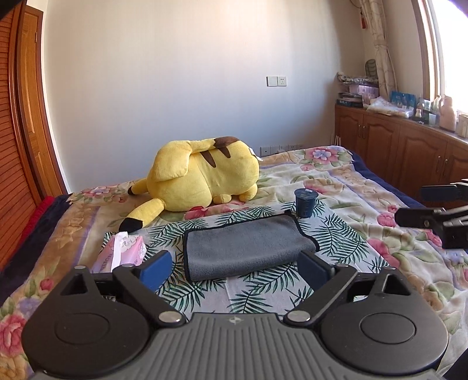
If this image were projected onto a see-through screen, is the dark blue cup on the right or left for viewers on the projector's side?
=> right
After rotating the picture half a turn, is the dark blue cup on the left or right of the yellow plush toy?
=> left
